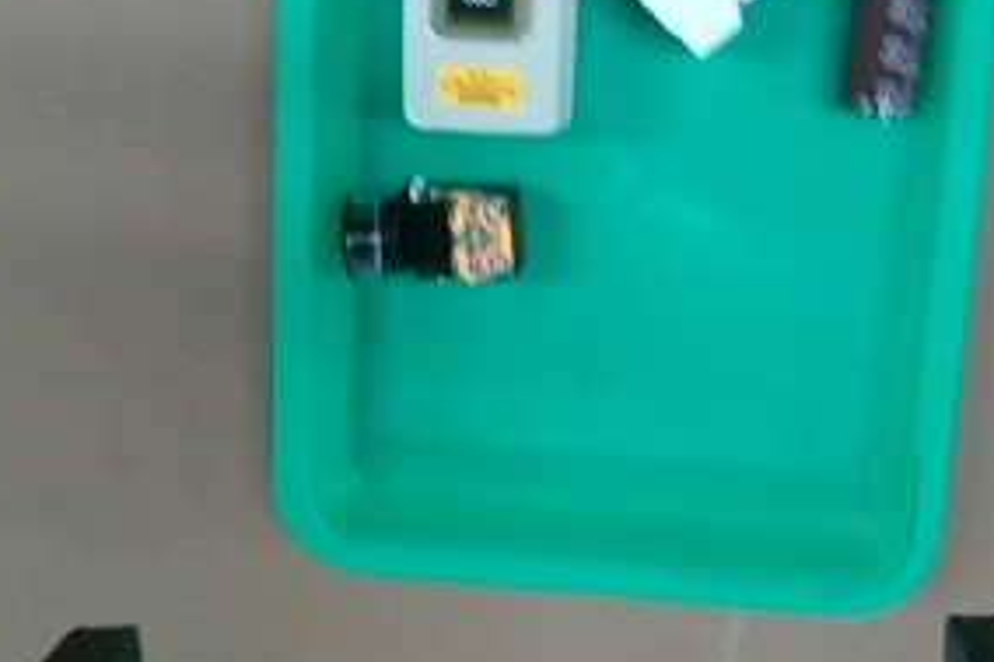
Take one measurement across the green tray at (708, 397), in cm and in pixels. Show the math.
Physical span ≈ 26.6 cm
Opposite edges: (273, 141), (978, 187)
Apparent span = √((978 - 273)² + (187 - 141)²) = 706 px
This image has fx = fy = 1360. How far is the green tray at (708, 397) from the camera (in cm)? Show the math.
Depth = focal length · physical span / apparent span = 1360 · 26.6 / 706 = 51.2 cm
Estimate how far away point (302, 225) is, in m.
0.520
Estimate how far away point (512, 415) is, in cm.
55.6
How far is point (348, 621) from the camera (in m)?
0.580
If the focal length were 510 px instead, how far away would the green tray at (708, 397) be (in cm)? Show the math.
Depth = focal length · physical span / apparent span = 510 · 26.6 / 706 = 19.2 cm
